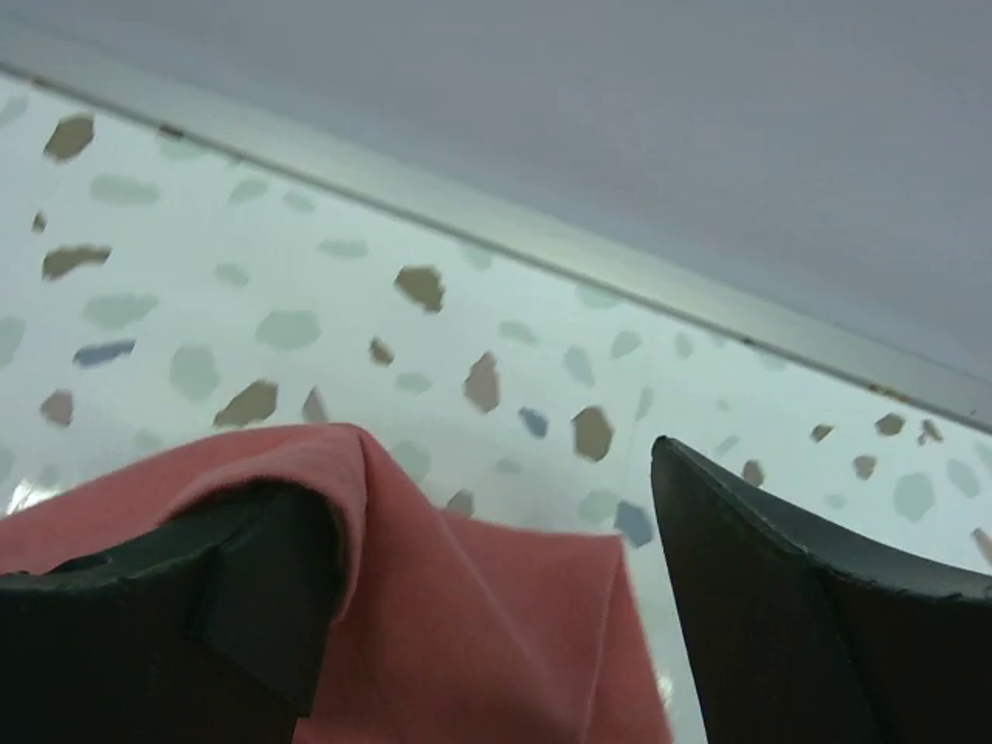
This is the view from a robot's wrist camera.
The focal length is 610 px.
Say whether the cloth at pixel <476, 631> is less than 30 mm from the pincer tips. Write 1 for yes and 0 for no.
0
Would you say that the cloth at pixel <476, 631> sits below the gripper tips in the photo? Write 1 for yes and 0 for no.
1
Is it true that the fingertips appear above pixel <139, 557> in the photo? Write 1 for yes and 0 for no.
1
